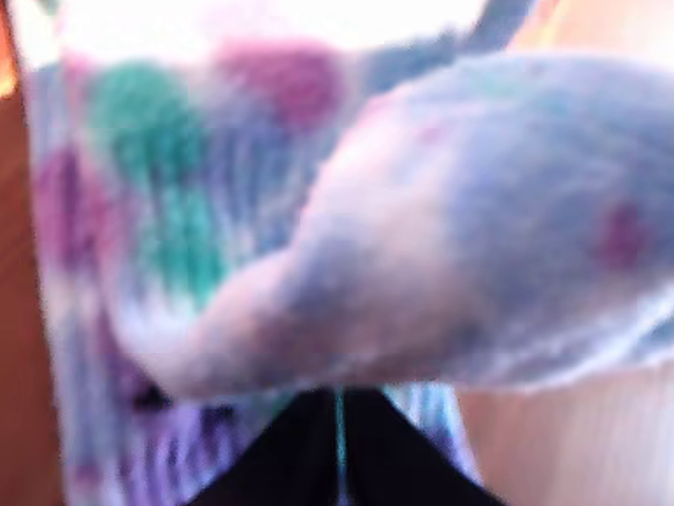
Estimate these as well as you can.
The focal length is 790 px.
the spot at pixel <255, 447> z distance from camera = 4.1 inches
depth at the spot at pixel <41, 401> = 5.0 inches
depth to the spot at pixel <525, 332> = 3.0 inches
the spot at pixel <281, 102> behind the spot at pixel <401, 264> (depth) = 1.8 inches
